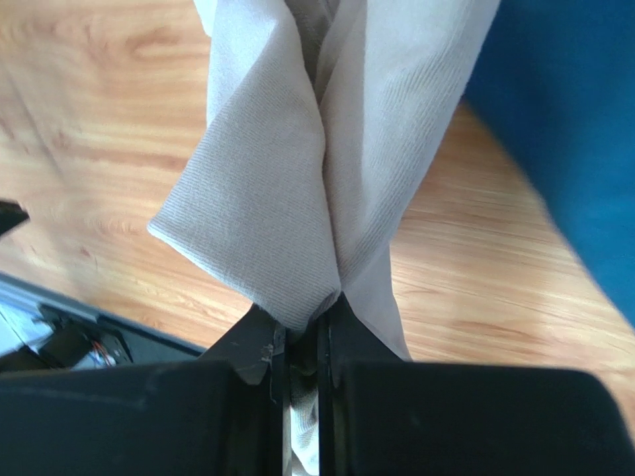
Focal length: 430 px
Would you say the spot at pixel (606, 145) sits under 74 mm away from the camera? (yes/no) No.
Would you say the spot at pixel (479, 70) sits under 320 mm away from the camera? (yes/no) Yes.
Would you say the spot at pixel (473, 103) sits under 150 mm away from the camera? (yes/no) No.
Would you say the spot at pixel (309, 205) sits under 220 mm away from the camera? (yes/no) Yes.
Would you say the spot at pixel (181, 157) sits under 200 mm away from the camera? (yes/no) No.
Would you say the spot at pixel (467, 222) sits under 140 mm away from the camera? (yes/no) No.
